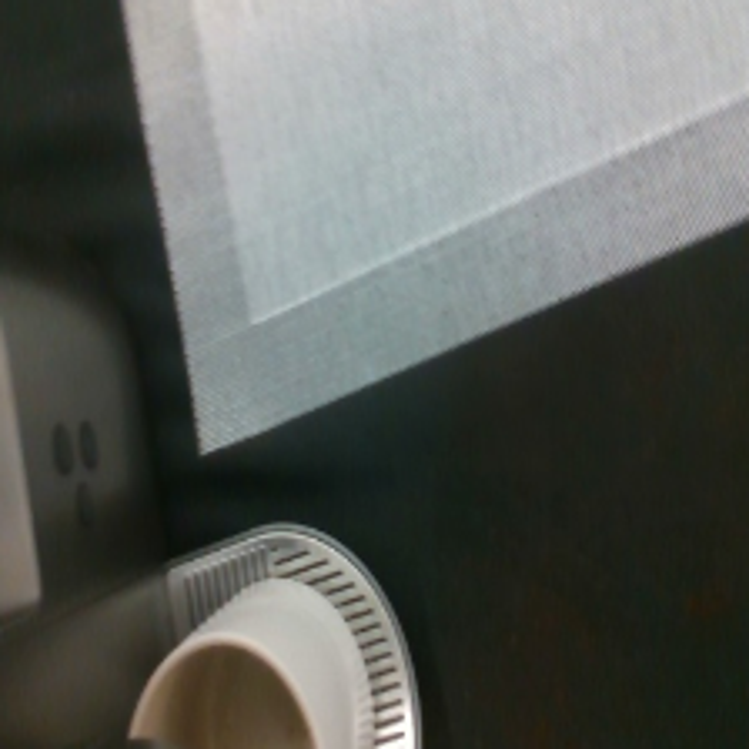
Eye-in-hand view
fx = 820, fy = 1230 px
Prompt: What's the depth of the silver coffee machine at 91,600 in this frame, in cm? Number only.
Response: 38.3

